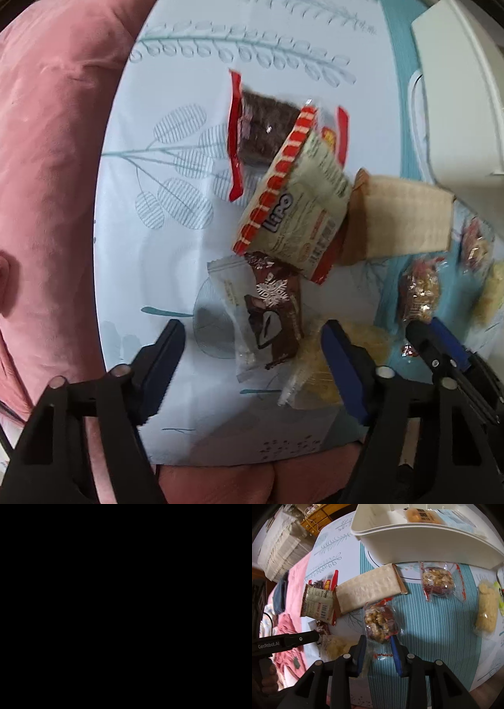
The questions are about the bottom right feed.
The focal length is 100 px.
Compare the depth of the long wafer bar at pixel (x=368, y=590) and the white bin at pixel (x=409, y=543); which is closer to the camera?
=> the white bin
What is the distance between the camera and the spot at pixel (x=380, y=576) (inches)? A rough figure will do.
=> 6 inches
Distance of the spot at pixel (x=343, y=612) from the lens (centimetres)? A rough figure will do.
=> 17 centimetres
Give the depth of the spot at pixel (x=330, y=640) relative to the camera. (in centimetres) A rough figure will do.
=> 16 centimetres
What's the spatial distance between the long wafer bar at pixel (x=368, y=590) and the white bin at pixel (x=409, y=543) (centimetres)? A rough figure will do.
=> 10 centimetres
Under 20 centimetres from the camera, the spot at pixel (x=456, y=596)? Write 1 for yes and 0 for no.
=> 1
